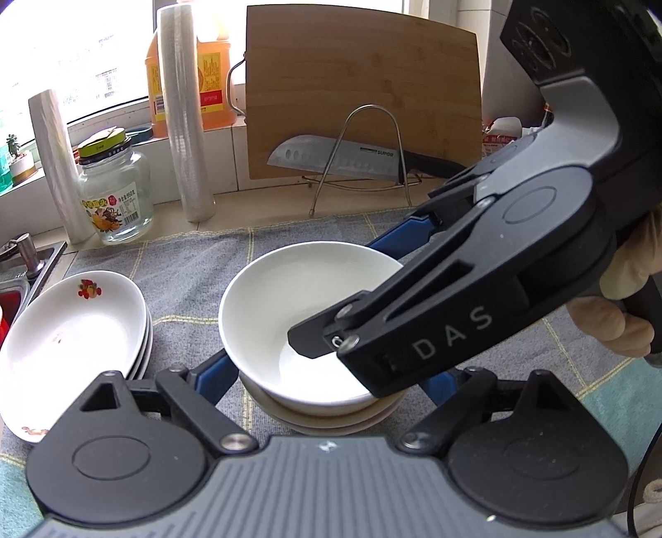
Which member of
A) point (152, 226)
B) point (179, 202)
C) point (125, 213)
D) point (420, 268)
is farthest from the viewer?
point (179, 202)

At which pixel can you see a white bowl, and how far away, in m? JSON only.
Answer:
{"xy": [297, 297], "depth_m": 0.184}

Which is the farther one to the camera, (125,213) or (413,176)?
(413,176)

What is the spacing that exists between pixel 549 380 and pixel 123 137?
45.8cm

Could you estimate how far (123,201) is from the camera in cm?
32.3

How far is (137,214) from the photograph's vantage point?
354 millimetres

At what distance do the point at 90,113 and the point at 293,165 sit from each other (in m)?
0.466

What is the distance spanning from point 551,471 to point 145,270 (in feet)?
1.237

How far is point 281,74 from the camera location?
32.2 centimetres

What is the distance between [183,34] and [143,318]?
31.0cm

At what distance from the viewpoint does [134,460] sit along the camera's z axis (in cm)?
4.5

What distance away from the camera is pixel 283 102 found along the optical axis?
33.7cm

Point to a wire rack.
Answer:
[339,159]

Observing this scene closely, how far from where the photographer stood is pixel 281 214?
1.338 ft

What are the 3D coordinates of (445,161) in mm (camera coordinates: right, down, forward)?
(165, -162, 388)

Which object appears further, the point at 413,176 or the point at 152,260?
the point at 413,176

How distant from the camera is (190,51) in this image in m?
0.258

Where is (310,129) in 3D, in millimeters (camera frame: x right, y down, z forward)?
(-21, -186, 357)

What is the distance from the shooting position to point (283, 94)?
33.3cm
